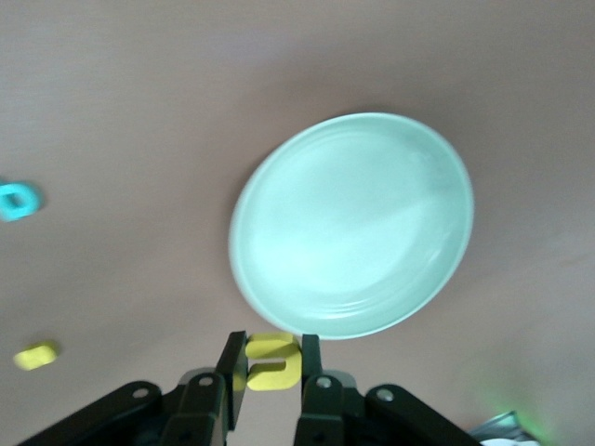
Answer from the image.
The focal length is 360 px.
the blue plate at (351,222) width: 206 mm
